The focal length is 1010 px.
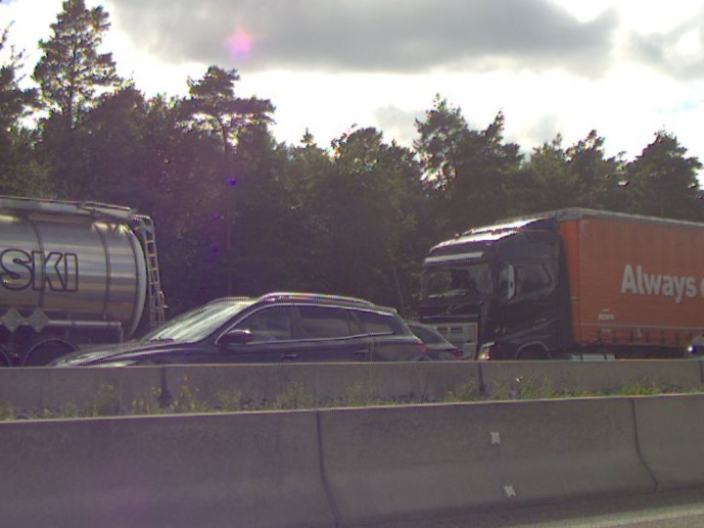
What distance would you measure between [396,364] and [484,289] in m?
13.8

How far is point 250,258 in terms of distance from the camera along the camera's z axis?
57.0m

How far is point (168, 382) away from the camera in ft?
26.1

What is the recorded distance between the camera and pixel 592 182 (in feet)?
271

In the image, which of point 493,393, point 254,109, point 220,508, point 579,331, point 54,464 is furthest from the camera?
point 254,109

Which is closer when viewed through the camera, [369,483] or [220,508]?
[220,508]

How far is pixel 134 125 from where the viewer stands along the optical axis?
5615 centimetres

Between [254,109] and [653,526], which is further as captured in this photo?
[254,109]

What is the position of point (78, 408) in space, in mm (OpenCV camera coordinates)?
(-1858, 939, 6619)

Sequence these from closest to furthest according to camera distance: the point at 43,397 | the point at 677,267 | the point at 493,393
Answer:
1. the point at 43,397
2. the point at 493,393
3. the point at 677,267

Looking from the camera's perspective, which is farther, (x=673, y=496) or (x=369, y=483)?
(x=673, y=496)

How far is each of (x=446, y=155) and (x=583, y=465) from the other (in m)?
64.9

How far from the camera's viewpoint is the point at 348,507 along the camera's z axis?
7204 mm

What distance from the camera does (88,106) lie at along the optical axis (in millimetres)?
50027

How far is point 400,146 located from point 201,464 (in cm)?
7294

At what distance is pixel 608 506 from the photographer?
814 centimetres

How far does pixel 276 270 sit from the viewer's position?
2246 inches

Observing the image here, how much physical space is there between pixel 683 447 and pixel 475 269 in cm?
1604

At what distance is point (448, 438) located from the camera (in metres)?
8.08

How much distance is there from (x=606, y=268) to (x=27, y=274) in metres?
14.6

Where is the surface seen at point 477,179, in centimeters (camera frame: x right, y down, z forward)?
(835, -554, 7146)

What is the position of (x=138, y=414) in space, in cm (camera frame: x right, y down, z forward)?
(-139, 94, 640)

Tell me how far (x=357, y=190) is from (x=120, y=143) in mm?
15592
